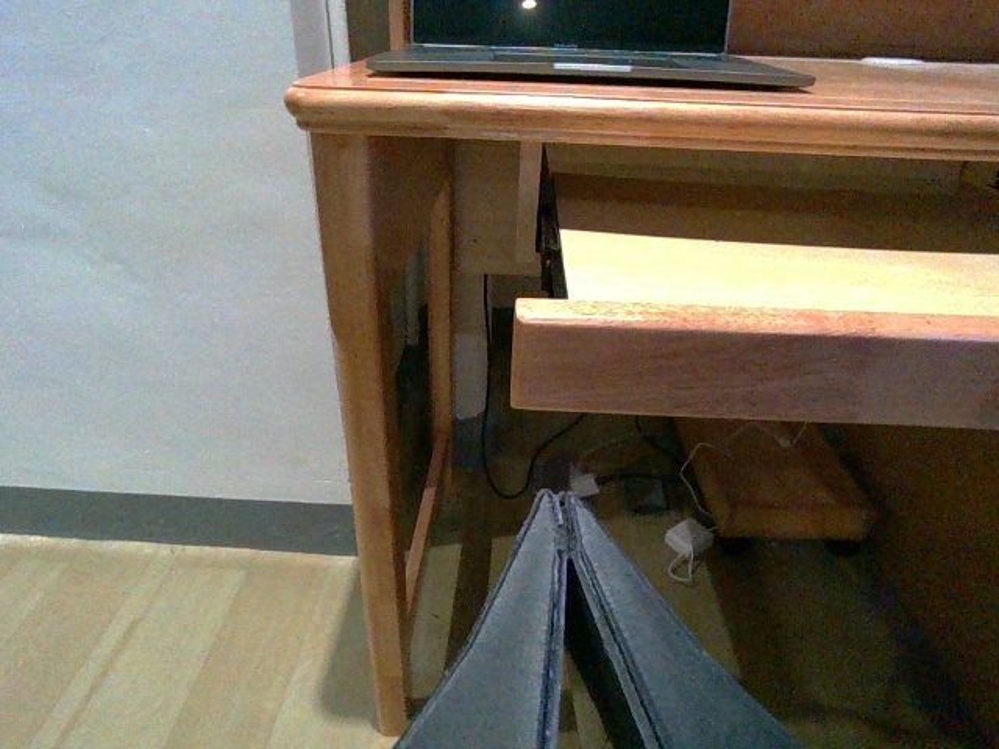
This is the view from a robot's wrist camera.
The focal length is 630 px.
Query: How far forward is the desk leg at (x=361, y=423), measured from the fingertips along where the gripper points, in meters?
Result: 0.350m.
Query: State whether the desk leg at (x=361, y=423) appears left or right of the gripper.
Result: Left.
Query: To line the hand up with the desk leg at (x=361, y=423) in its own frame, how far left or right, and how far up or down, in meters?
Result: Left 0.121m / down 0.215m.
